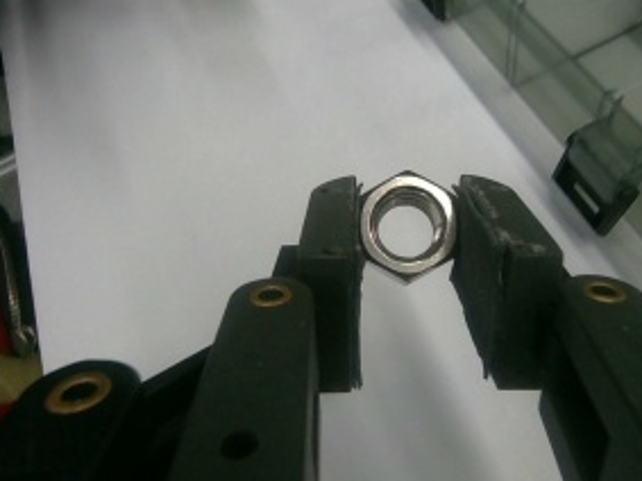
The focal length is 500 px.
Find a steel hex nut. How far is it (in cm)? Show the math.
Location: (404, 191)
Edge pixels: (408, 173), (408, 282)
Apparent size = 282 - 173 = 109 px
Actual size ≈ 2.1 cm
Depth = focal length * actual size / apparent size = 500 * 2.1 / 109 = 9.6 cm
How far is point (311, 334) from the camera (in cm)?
6.7
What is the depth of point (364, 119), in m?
0.204
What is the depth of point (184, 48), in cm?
24.2
